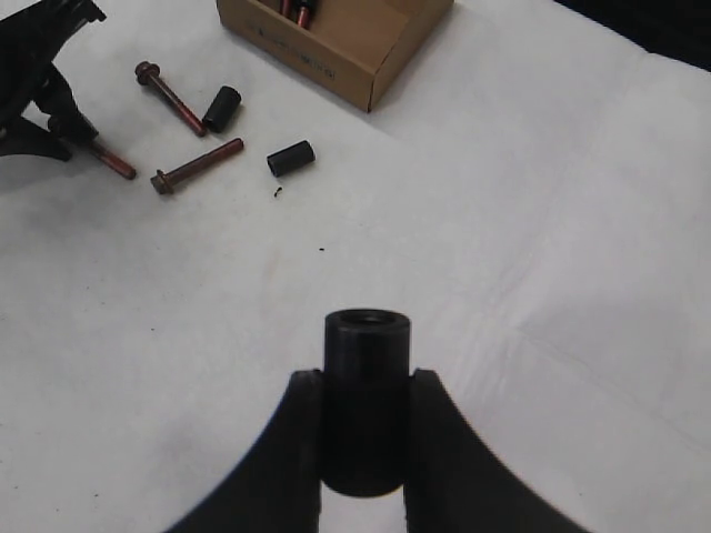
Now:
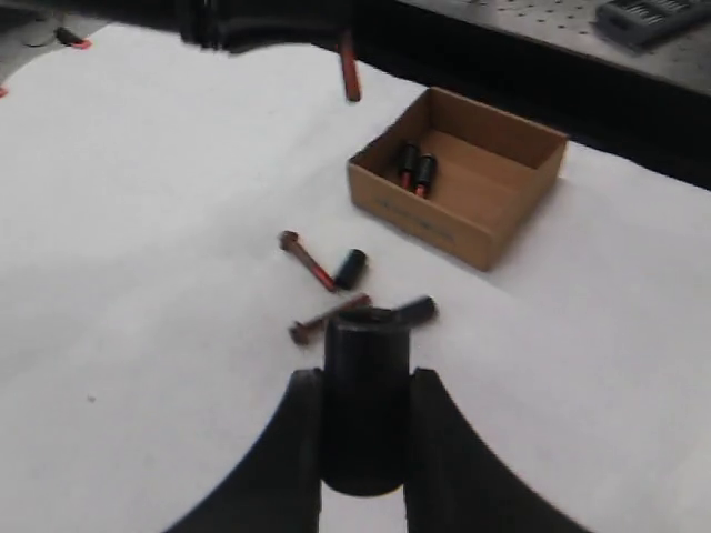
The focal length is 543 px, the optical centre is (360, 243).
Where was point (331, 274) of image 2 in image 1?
[200, 116]
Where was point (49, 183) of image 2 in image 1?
out of view
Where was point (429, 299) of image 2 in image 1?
[308, 145]
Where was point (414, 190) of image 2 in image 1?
[296, 14]
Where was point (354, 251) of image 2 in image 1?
[227, 89]
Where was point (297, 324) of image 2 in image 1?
[159, 173]
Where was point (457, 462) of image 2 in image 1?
on the gripper
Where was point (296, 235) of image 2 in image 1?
[157, 69]
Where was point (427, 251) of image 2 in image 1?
[307, 88]
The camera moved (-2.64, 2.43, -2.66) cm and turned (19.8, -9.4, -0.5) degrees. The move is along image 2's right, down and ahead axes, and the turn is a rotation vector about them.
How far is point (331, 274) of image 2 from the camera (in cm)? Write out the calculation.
Same point in image 1: (200, 116)
Lens distortion: small
With the camera's turn undone = (200, 116) rotated by (-19.8, 9.4, 0.5) degrees = (296, 307)
Disparity in x = 296 - 331 = -35 px
Pixels from centre = 296 - 360 = -64 px
Depth = (focal length * move right - pixels from centre * move ahead) / disparity = (543 * (-2.64) - (-64) * (-2.66)) / (-35) = (-1433.52 - 170.24) / (-35) = -1603.76 / (-35) = 45.8 cm
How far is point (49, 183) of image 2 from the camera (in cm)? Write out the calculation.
Same point in image 1: out of view, so can't triangulate
Depth by eye: about 56.8 cm
